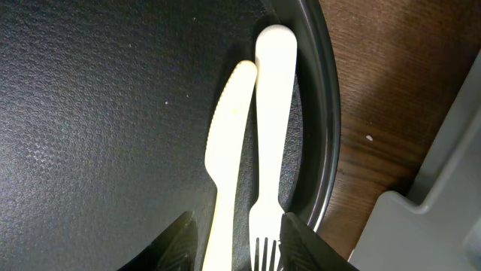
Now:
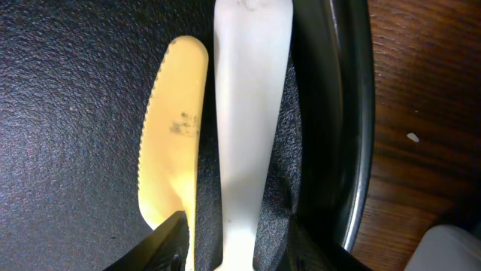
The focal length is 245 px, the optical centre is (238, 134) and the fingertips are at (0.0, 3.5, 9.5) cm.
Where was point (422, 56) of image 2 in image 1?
[372, 93]
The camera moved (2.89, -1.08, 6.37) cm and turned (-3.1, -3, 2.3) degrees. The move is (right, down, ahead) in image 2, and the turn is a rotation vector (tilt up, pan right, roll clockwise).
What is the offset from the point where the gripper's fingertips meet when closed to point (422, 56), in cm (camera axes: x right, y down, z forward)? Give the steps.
In image 1: (372, 93)
Lens distortion: small
Corrected for the turn = (372, 93) rotated by (3.1, 3, -2.3) degrees = (389, 72)
Parallax in x = 389 - 422 = -33 px
Pixels from centre = 389 - 238 = 151 px
Depth = (focal length × move right - pixels from centre × move ahead) / parallax = (245 × 2.89 - 151 × 6.37) / (-33) = (708.05 - 961.87) / (-33) = -253.82 / (-33) = 7.7 cm
Right of the camera = (x - centre x) × depth / focal length = (422 - 238) × 7.7 / 245 = 5.8 cm
Down from the camera = (y - centre y) × depth / focal length = (56 - 134) × 7.7 / 245 = -2.5 cm
From the fingertips = (right, down, depth) - fingertips = (5.8, -2.5, 7.7) - (0.0, 3.5, 9.5) = (5.8, -6.0, -1.8) cm
Between the fingers? no
